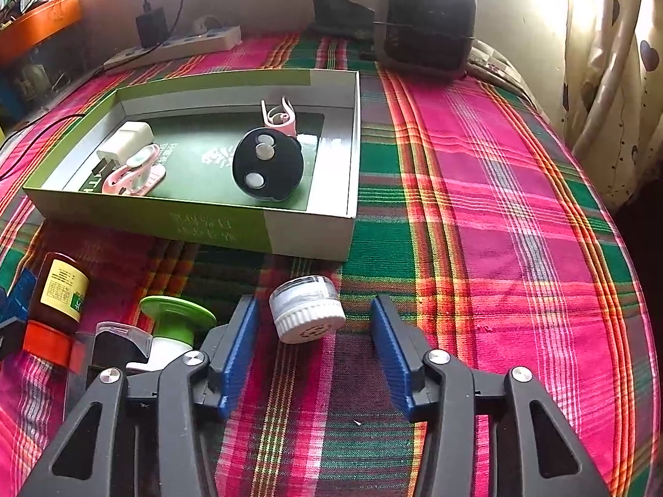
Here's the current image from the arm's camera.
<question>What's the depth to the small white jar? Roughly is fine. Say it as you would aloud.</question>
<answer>four inches</answer>
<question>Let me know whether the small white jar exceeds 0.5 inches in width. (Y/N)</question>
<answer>Y</answer>
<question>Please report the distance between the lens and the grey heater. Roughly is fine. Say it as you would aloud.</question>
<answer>ten inches</answer>
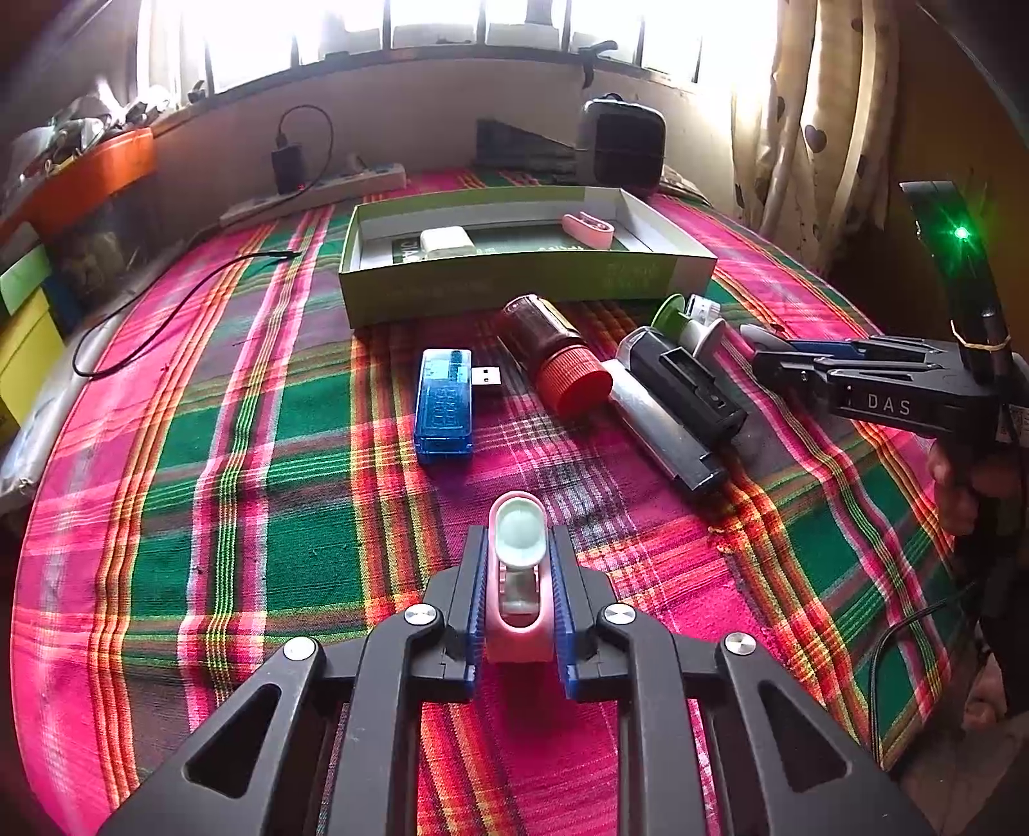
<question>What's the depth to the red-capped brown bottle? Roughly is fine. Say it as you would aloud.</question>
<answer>six inches</answer>
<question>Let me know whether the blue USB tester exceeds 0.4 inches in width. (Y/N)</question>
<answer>Y</answer>
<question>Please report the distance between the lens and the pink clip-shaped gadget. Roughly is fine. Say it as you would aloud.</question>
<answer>four inches</answer>
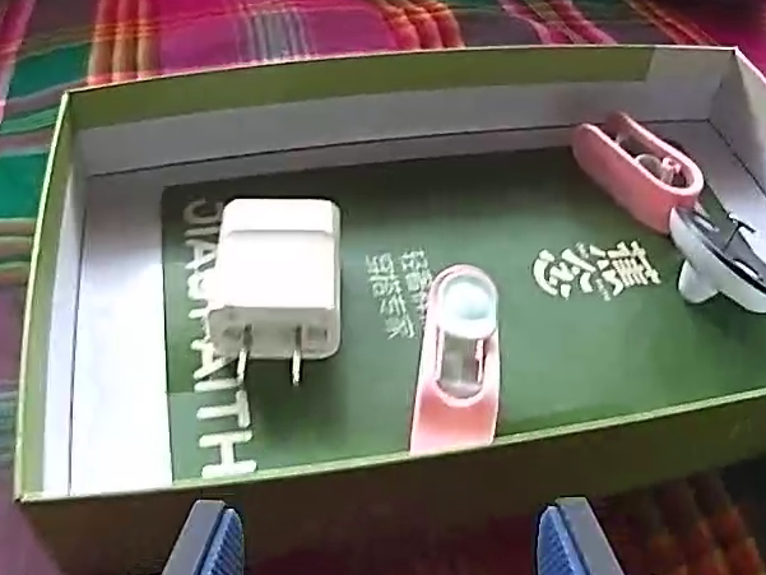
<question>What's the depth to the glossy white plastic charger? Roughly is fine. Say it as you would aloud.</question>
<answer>eight inches</answer>
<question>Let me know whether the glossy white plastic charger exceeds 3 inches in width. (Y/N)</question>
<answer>N</answer>
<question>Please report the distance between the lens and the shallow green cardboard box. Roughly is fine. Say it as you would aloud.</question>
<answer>six inches</answer>
